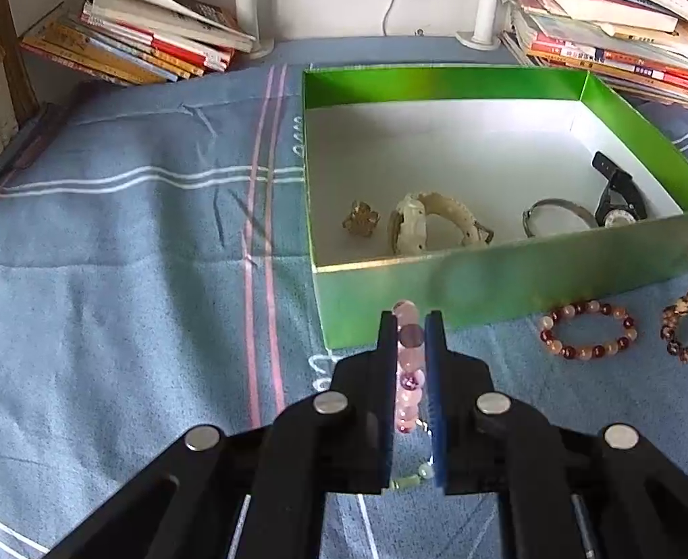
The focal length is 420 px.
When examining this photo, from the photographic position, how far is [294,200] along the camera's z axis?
31.4 cm

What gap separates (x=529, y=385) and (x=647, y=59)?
0.439m

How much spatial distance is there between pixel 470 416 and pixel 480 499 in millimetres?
131

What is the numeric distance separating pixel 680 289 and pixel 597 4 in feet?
1.023

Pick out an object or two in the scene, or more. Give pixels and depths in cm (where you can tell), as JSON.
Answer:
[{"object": "blue checked cloth", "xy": [125, 262], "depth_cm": 28.0}, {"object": "pink bead bracelet", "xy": [412, 370]}]

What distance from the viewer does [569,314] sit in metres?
0.234

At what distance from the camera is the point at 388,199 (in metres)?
0.306

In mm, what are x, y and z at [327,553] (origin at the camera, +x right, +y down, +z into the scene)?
(-13, 129, 164)

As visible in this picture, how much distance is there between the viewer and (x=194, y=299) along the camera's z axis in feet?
0.848

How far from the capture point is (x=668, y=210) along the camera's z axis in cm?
24.9

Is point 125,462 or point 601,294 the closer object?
point 125,462

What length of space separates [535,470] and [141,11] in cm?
50.3

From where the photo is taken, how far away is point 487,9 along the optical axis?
47.3 centimetres

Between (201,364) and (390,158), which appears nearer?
(201,364)

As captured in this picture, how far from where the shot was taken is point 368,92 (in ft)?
1.039

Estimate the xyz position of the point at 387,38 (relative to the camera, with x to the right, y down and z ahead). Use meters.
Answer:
(0.056, -0.355, 0.541)

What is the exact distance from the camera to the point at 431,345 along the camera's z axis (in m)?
0.105

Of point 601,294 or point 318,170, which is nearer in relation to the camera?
point 601,294
